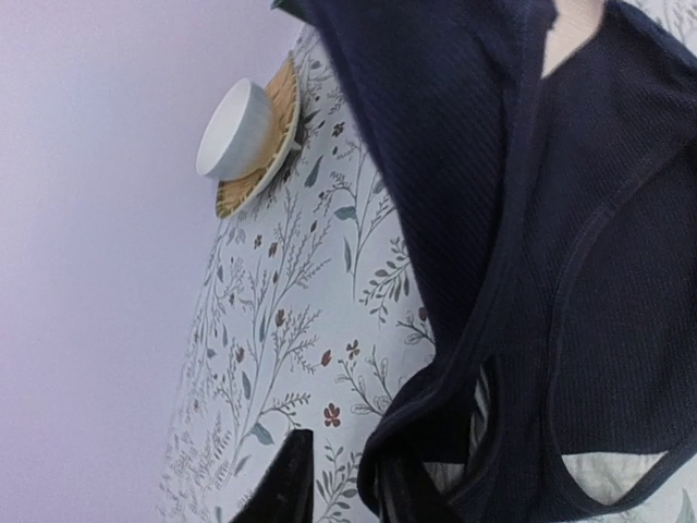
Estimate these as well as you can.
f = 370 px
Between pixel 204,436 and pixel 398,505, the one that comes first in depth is pixel 398,505.
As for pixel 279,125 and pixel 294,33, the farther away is pixel 294,33.
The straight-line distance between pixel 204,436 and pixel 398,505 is 14.7 inches.
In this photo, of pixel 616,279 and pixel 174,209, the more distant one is pixel 174,209.
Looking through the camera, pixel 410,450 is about 3.1 inches away.
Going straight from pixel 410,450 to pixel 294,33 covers 24.4 inches.
